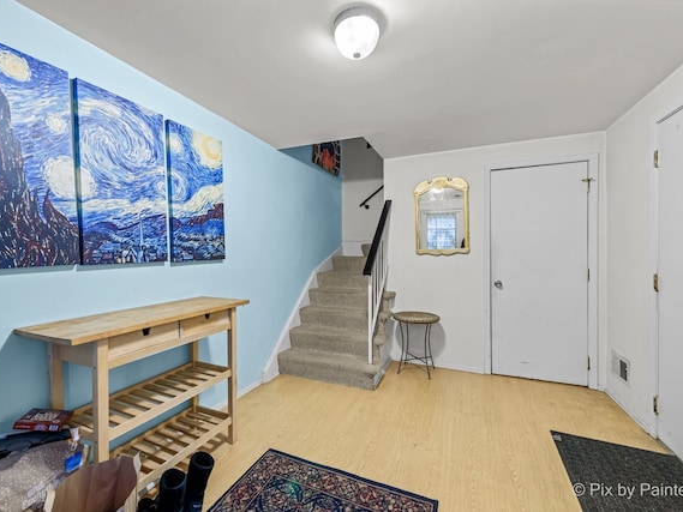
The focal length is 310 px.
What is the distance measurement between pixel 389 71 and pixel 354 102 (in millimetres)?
411

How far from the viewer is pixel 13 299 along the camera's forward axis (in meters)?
1.23

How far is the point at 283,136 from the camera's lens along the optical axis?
2.69m

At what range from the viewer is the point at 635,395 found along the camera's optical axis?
2.31 m

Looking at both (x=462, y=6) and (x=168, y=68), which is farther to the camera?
(x=168, y=68)

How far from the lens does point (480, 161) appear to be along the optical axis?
3174 mm

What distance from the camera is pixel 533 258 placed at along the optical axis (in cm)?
300

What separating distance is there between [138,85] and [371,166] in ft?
10.7

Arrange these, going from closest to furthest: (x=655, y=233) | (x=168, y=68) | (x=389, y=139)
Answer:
(x=168, y=68), (x=655, y=233), (x=389, y=139)

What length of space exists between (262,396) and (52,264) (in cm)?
180

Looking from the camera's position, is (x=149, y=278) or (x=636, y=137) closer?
(x=149, y=278)

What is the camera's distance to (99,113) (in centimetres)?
151

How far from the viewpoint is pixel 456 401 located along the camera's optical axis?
8.53ft

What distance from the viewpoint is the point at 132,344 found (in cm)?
135

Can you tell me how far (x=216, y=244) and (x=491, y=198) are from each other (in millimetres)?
2580

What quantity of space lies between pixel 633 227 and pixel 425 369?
2.06m

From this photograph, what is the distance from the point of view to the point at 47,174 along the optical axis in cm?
132

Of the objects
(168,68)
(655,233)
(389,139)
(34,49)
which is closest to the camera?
(34,49)

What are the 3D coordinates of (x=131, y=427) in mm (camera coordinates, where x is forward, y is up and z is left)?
(1306, -736, 903)

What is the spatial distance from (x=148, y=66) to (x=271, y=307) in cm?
203

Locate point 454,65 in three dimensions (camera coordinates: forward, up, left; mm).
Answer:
(1743, 1041, -610)

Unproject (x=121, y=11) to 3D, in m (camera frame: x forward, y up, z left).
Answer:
(1.29, 1.04, 0.94)

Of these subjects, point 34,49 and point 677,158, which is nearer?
point 34,49
